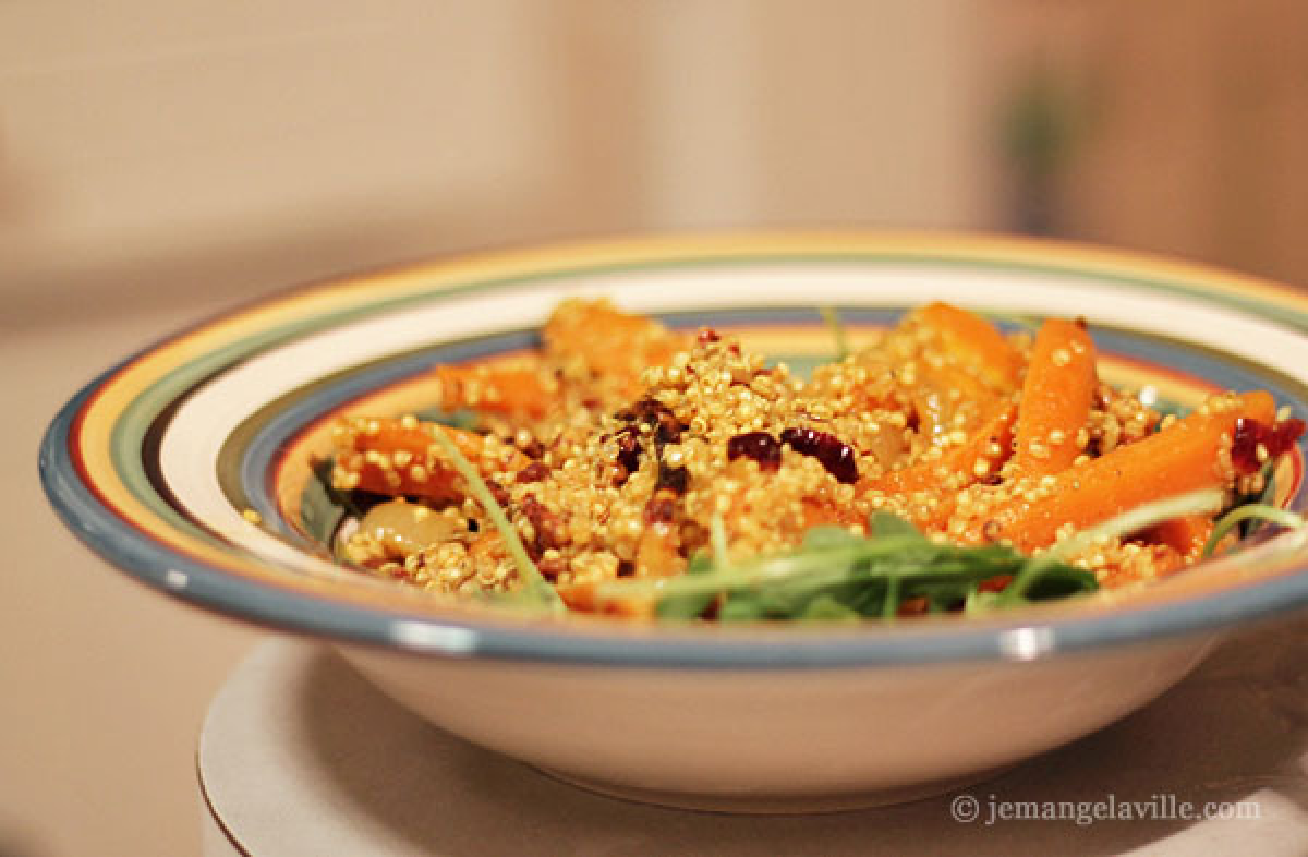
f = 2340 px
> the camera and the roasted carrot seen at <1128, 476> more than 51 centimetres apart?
No.
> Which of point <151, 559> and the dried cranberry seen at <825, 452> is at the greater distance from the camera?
The dried cranberry seen at <825, 452>, I'd say.
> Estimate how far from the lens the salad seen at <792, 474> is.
I'd estimate 37.6 centimetres.
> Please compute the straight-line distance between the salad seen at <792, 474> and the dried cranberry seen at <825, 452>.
roughly 1.8 centimetres
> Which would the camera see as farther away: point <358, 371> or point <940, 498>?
Point <358, 371> is the more distant one.
